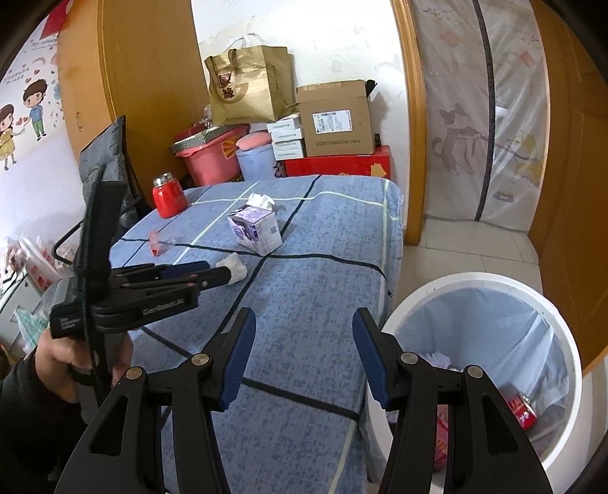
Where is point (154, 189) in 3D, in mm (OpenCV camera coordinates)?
(-367, -165, 483)

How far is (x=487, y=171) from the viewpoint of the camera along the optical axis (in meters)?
0.878

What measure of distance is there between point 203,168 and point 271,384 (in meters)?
0.916

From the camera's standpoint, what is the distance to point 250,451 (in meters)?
0.123

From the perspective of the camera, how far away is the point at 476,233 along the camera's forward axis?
103.5cm

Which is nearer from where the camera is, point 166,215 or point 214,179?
point 166,215

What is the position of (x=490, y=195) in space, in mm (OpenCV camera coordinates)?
(1042, -329, 948)

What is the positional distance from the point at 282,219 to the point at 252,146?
0.624 metres

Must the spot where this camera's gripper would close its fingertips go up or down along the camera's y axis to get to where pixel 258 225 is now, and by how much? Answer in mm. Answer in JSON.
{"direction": "up", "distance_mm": 73}

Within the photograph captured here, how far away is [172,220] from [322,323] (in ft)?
1.477

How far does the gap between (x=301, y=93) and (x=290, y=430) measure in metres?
0.850

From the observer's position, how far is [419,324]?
0.220 metres

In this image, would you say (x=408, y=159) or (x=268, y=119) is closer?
(x=268, y=119)

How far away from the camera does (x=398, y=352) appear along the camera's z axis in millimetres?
80

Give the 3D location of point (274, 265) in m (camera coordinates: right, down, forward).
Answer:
(-0.034, 0.013, 0.289)

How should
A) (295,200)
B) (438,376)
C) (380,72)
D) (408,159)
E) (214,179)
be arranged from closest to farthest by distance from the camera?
(438,376), (295,200), (380,72), (408,159), (214,179)

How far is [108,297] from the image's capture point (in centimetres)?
11.4

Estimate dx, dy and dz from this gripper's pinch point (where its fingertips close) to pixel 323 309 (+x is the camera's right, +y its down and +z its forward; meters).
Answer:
(0.020, 0.016, 0.096)

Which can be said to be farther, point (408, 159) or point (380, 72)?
point (408, 159)

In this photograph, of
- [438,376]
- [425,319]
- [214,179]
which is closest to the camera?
[438,376]

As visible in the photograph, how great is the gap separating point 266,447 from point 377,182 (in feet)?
1.513

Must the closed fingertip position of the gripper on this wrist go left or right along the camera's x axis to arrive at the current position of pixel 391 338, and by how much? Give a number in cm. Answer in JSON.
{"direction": "right", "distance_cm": 3.7}

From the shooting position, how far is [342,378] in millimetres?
167

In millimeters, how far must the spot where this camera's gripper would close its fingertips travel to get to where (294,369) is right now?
75

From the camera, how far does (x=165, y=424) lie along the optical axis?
139 millimetres

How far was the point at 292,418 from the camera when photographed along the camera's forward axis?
142 millimetres

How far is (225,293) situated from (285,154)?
70.3 cm
